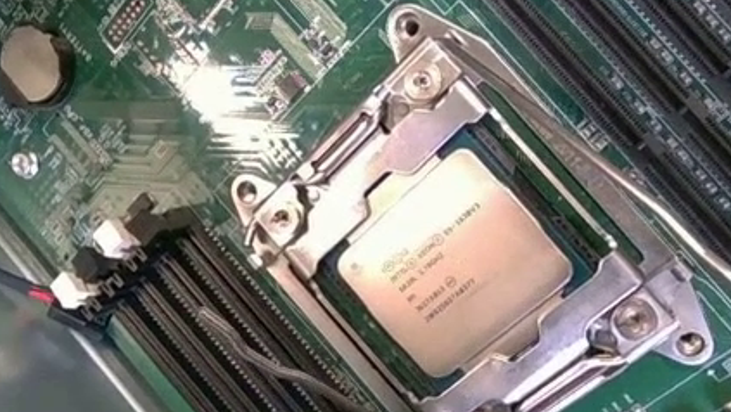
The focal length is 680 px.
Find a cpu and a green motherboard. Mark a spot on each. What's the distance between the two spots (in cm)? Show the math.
Cpu: pixel (453, 286), depth ≈ 15.5 cm
Green motherboard: pixel (223, 47), depth ≈ 16.9 cm
Gap in the image plane ≈ 8.1 cm
Depth gap = 16.9 − 15.5 = 1.4 cm
Straight-line distance = √(gap in the image plane² + depth gap²) = √(8.1² + 1.4²) = 8.2 cm
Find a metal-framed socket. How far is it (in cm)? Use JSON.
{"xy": [629, 321], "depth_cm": 14.7}
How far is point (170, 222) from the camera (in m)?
0.168
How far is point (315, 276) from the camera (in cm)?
16.8
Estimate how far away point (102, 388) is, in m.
0.189
